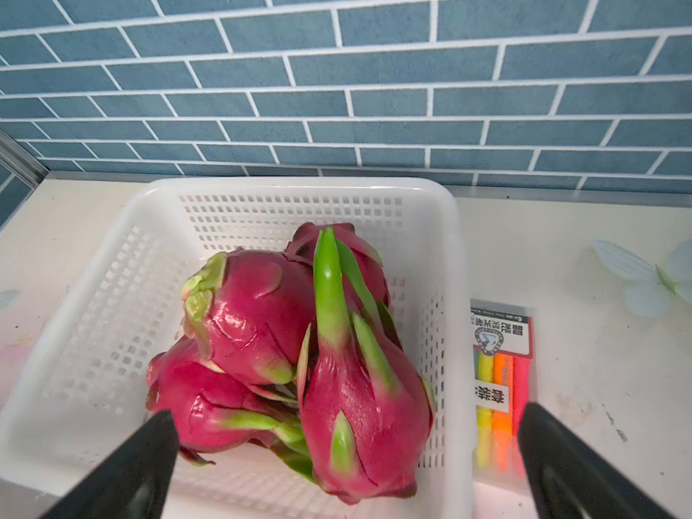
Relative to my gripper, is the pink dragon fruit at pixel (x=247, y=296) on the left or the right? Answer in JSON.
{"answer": "left"}
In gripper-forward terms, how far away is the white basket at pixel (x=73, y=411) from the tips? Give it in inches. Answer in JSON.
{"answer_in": 5.5}
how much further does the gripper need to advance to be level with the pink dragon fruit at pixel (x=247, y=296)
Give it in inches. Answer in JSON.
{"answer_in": 4.8}
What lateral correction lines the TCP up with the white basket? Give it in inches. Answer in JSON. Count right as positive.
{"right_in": -9.4}
